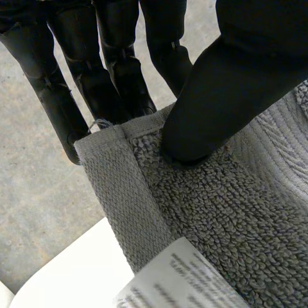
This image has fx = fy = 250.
Question: what is distance of the spot at pixel [2, 257] to the camera
(Unit: centimeters) Tell me briefly.
Answer: Estimated at 50.6 cm.

Question: What distance is there between the spot at pixel [87, 201] and the spot at pixel [15, 65], in centimeters? Tell me briefly.
Answer: Straight line: 31.0 cm.

Question: Could you work out the distance between the spot at pixel [2, 257] and the spot at pixel [78, 198], in centimeters? Tell me briefly.
Answer: ~18.9 cm

Question: What is the depth value of the spot at pixel [87, 201], in centimeters? Tell me briefly.
Answer: Roughly 54.5 cm from the viewpoint.

Question: I'm checking: the spot at pixel [78, 198] further than 40 cm from the camera? (yes/no)
Answer: yes

Question: Based on this photo, what's the distance between the spot at pixel [9, 58] and the spot at pixel [74, 167], in centimeters? Answer in a sentence.
Answer: My estimate is 24.9 cm.

